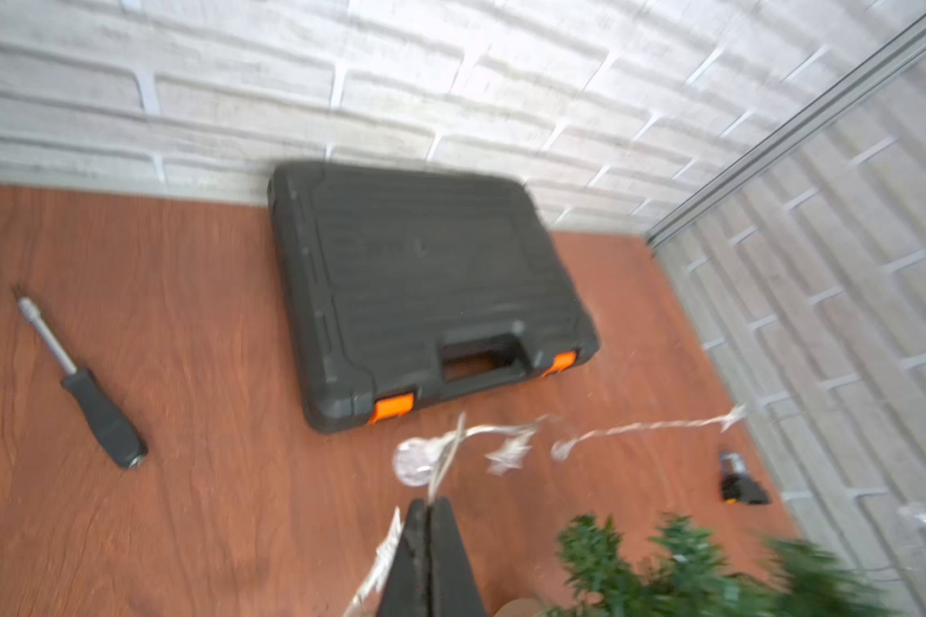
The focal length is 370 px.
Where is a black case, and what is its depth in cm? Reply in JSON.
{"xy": [427, 276], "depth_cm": 41.0}
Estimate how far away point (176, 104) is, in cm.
36.8
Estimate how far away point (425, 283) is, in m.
0.405
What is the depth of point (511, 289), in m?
0.454
